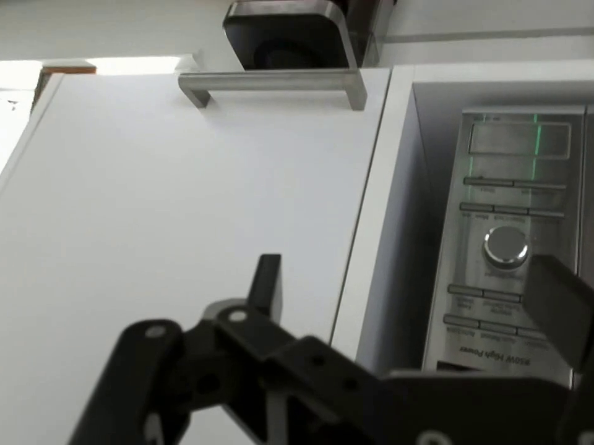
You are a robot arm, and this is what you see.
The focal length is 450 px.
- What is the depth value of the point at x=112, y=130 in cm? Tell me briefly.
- About 48.5 centimeters from the camera.
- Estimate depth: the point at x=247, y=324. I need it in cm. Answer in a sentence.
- It's 11.3 centimeters away.
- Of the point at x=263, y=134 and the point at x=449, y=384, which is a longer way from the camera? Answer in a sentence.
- I'd go with the point at x=263, y=134.
